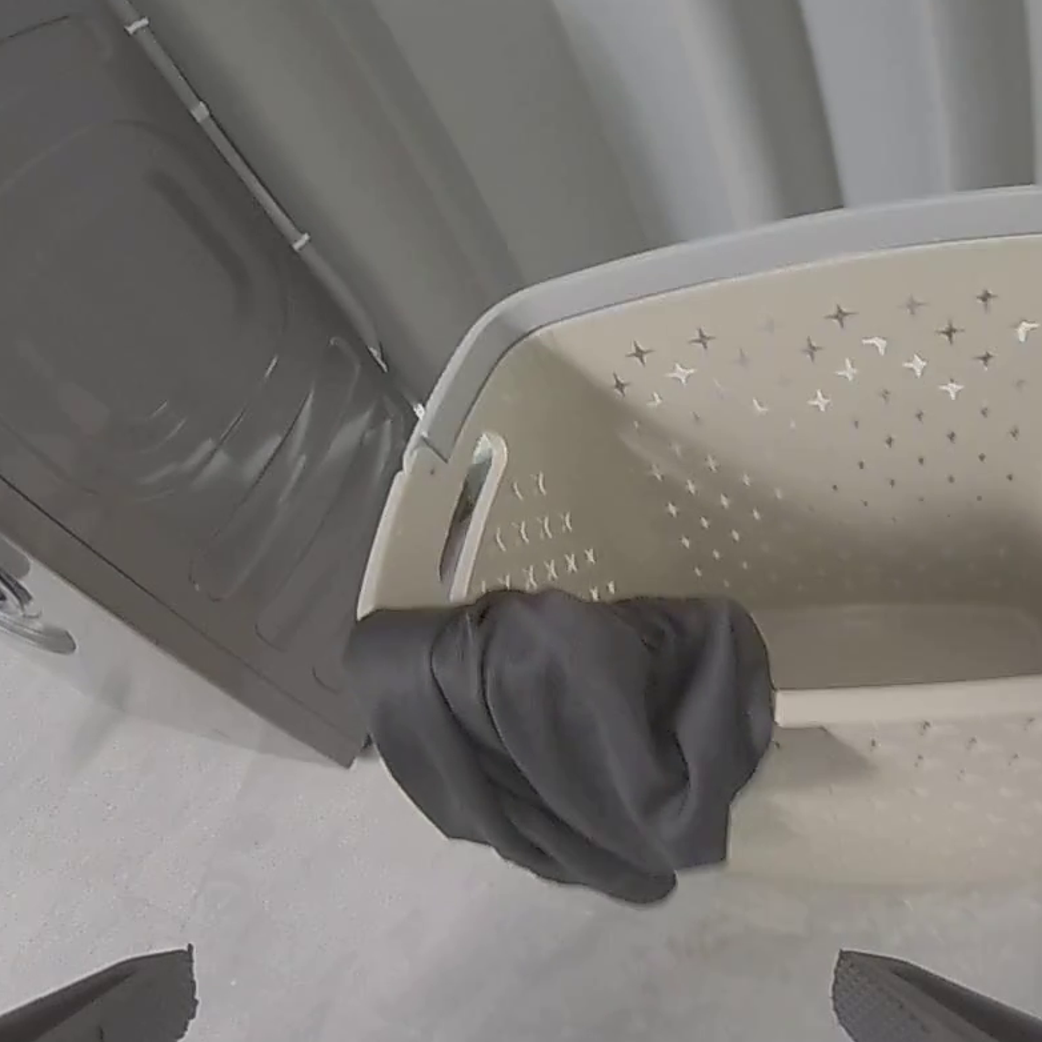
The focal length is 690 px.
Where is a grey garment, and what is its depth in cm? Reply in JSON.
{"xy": [581, 737], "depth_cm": 23.6}
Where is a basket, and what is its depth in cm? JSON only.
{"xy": [1017, 488], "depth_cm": 40.1}
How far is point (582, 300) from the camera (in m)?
0.392
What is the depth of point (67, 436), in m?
0.448
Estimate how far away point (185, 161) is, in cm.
50.6
